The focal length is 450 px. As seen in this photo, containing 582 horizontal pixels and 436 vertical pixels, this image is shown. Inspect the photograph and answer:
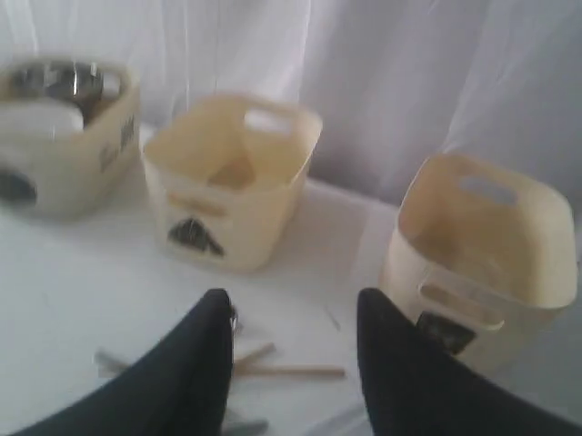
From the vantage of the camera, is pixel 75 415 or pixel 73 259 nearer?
pixel 75 415

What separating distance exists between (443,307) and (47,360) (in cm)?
37.7

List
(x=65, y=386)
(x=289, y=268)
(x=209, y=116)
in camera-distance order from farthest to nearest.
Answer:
(x=209, y=116)
(x=289, y=268)
(x=65, y=386)

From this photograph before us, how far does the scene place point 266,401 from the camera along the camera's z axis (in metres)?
0.431

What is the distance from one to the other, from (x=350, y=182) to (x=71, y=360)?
523mm

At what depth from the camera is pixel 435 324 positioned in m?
0.449

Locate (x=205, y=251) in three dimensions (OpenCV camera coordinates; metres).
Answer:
(-0.103, 0.063, 0.549)

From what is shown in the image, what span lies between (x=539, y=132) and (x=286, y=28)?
403 millimetres

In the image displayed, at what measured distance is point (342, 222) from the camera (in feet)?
2.217

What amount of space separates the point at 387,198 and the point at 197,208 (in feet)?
1.312

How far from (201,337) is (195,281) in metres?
0.461

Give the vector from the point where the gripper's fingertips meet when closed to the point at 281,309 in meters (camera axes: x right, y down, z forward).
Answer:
(-0.009, 0.096, 0.403)

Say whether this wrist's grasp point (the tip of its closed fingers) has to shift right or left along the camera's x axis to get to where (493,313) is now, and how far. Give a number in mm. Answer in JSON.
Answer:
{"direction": "right", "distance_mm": 182}

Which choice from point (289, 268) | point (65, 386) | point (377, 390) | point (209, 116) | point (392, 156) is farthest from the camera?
point (392, 156)

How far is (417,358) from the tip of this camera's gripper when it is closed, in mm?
44

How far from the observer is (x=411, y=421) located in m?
0.066

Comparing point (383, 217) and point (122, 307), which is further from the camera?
point (383, 217)

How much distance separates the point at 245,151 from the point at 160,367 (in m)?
0.650

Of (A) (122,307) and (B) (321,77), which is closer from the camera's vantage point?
(A) (122,307)

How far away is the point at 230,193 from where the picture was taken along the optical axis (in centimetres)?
46.1

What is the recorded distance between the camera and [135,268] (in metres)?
0.531

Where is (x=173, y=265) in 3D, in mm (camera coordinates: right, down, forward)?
(-142, 81, 546)

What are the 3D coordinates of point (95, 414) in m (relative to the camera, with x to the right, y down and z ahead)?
(-0.026, 0.029, 0.062)

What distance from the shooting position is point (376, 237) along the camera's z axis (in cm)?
66.4

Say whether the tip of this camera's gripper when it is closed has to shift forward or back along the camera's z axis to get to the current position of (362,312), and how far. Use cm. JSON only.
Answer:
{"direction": "back", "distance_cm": 1.9}

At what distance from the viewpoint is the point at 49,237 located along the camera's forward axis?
0.544 meters

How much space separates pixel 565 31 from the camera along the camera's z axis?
56.9cm
